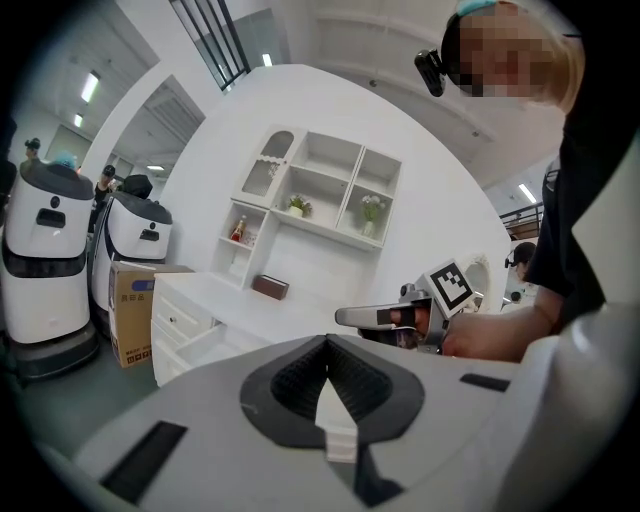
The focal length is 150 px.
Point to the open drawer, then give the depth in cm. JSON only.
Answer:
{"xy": [195, 344], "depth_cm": 34.2}

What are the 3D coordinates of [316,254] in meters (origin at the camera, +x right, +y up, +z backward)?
(-0.044, 0.017, -1.075)

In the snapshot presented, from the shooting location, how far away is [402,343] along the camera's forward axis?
176mm

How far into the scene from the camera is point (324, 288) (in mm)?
1055

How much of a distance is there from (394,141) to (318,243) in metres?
1.234

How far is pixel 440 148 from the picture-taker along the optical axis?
114.4 cm

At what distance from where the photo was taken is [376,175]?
3.579ft

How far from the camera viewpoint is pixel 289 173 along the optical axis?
0.905 metres

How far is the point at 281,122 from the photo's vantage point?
117.9 centimetres

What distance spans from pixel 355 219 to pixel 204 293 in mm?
1027

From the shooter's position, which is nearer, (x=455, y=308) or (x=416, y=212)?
(x=455, y=308)

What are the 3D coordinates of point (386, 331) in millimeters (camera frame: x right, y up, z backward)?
(84, -99, -179)

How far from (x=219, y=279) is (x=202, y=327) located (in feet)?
1.440

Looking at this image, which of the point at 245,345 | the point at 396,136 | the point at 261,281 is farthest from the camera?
the point at 396,136

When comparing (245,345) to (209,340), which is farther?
(245,345)

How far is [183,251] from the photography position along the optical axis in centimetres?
112.7

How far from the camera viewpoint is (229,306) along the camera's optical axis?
571 mm

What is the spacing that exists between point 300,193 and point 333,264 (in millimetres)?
585
